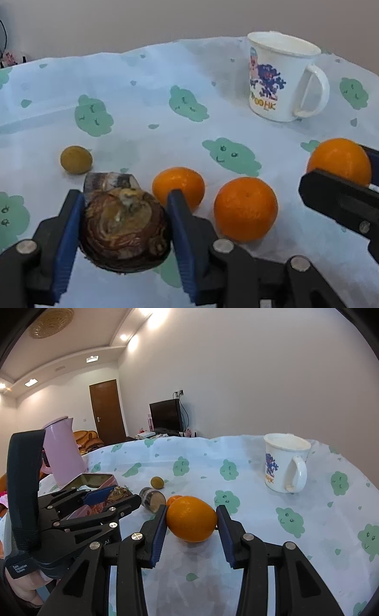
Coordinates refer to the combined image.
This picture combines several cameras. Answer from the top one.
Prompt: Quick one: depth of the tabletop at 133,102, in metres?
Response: 0.322 metres

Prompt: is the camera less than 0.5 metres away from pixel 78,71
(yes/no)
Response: yes

